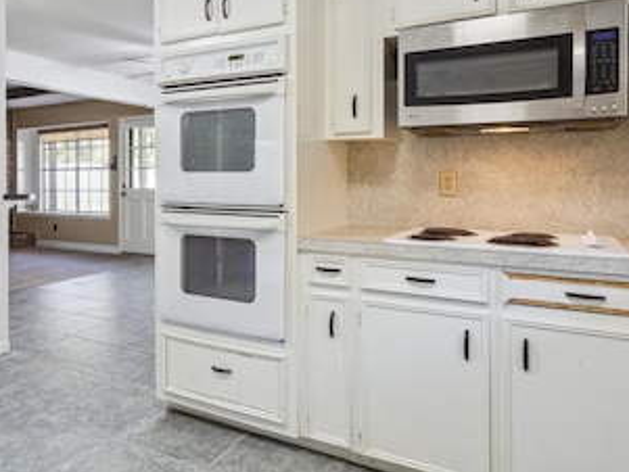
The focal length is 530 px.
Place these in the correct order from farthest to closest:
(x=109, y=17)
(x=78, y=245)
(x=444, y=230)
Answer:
(x=78, y=245), (x=109, y=17), (x=444, y=230)

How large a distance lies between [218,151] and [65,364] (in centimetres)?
189

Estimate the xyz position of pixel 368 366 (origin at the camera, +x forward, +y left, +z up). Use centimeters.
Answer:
(224, -19, -51)

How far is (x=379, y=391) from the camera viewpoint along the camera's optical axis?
2235 mm

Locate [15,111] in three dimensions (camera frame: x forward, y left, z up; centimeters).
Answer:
(842, 533, 221)

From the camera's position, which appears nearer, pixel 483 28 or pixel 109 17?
pixel 483 28

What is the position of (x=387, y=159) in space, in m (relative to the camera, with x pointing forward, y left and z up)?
(2.74, -0.34, 0.40)

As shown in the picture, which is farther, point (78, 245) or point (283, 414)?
point (78, 245)

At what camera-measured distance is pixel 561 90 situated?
6.83 feet

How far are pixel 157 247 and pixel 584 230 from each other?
192cm

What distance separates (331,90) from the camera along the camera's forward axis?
2.46 meters

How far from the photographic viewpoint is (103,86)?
607 centimetres

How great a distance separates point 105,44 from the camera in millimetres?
4876

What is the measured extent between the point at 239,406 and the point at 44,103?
7626 millimetres

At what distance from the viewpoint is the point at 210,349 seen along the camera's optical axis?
2.50 metres

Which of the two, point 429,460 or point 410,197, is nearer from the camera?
point 429,460

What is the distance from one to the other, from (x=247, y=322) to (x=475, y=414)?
945 mm

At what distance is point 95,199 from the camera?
8230 millimetres

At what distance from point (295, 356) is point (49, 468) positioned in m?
1.12

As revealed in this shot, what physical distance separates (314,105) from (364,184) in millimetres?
574

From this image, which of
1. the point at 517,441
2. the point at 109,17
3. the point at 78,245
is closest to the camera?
the point at 517,441

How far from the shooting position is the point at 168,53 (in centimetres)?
239

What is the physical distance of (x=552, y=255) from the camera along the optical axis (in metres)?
1.93
